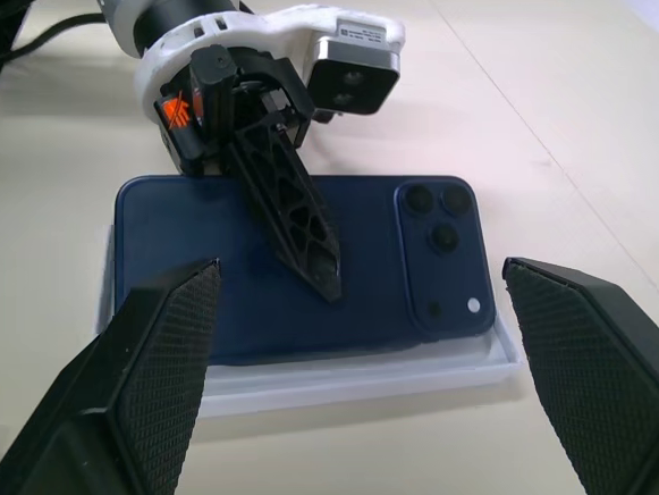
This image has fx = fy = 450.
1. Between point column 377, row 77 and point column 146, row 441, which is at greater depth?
Point column 377, row 77
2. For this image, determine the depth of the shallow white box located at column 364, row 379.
18.8 cm
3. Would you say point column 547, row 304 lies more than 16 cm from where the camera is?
No
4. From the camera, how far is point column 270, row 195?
16.0 cm
